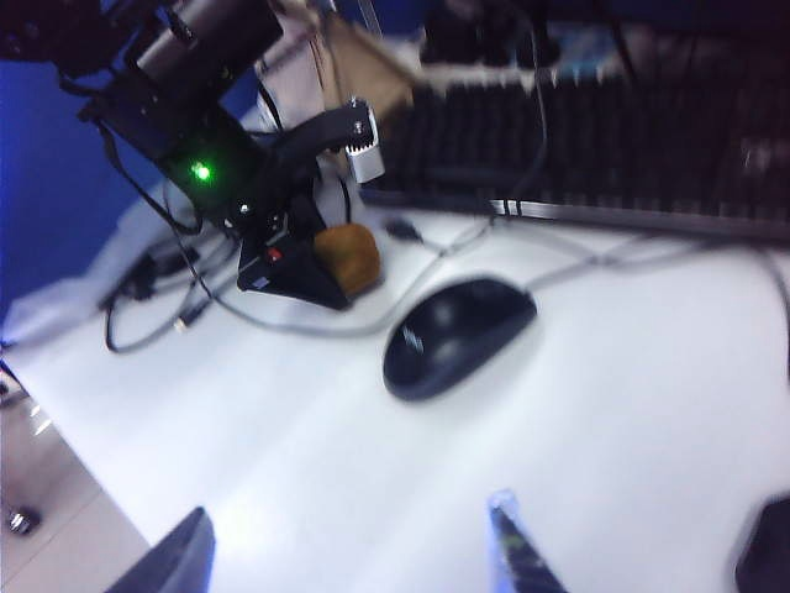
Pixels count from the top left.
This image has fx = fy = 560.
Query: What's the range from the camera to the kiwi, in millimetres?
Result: 411
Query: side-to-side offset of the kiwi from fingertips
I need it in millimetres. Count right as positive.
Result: -38
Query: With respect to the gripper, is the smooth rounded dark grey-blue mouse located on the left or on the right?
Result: right
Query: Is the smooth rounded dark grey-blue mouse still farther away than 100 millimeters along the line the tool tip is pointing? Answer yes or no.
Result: Yes.
